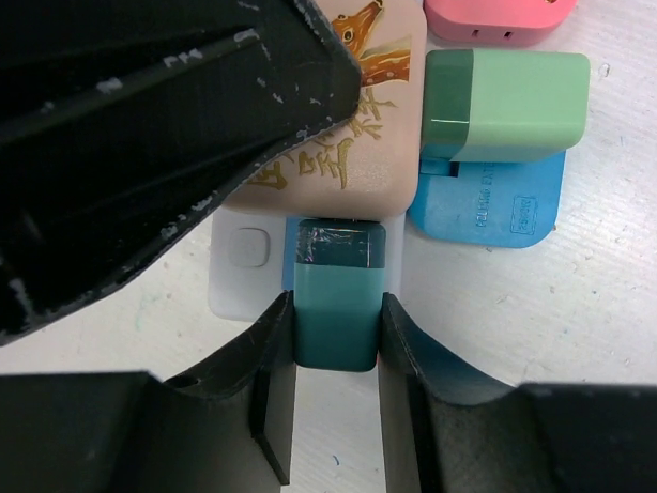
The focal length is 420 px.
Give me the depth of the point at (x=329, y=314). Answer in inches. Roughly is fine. 5
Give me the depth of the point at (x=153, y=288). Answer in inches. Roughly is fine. 9
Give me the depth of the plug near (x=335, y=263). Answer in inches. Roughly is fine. 5
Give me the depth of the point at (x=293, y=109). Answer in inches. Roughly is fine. 4
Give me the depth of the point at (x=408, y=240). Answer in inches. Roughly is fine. 7
